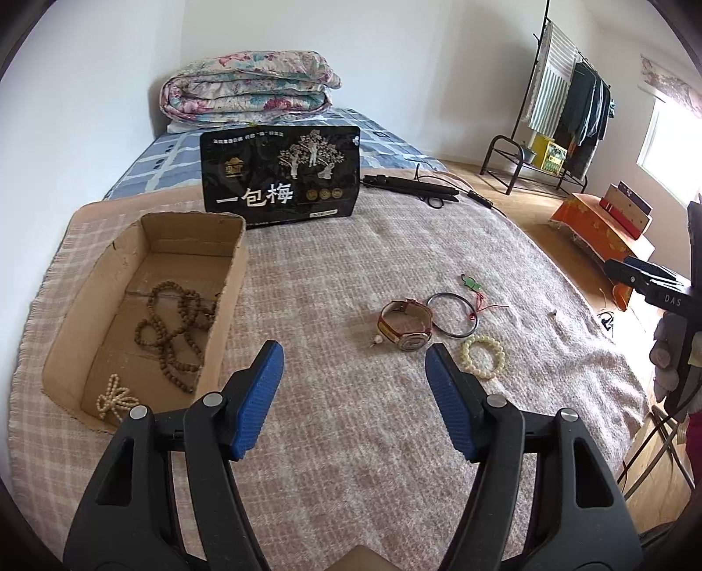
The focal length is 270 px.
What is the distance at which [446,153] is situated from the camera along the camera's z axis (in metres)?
1.92

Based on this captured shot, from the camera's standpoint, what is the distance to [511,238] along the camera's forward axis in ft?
1.60

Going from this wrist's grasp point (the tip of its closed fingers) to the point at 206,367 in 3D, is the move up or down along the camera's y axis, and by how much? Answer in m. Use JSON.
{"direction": "down", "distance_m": 0.031}

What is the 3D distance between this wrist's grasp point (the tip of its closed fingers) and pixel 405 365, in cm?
15.2

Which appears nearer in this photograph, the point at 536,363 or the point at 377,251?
the point at 536,363

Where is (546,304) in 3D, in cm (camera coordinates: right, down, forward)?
(31.9, 4.5, 36.2)

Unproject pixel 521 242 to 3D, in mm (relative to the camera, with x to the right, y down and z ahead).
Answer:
(354, -73, 486)

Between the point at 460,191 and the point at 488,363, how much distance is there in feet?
1.59

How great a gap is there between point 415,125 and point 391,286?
1.76 m

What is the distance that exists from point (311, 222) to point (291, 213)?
0.04m

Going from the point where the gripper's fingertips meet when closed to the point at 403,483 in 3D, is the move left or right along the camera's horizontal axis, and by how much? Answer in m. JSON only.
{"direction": "right", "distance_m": 0.043}

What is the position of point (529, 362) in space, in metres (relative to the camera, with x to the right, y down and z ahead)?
(0.225, 0.109, 0.278)

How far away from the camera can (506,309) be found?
0.34 meters

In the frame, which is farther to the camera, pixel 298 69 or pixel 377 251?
pixel 298 69

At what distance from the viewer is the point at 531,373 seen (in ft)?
0.87

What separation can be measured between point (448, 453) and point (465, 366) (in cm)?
10.2

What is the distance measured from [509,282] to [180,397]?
0.46m

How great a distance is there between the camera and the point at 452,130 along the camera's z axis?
1.77 metres

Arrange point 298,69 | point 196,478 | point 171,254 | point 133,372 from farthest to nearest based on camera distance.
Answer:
point 298,69 > point 171,254 > point 133,372 > point 196,478

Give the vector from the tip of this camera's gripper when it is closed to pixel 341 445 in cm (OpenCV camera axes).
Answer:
(-0.9, 10.5, 6.4)

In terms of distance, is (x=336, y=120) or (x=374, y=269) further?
(x=336, y=120)

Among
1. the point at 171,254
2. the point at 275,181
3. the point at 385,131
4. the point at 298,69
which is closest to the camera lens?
the point at 171,254

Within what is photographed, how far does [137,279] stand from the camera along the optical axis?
0.27 m

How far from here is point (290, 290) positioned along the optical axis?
12.21 inches

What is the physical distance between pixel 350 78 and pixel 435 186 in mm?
1264

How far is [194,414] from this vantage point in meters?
0.06

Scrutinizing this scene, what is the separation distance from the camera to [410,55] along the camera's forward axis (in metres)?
1.27
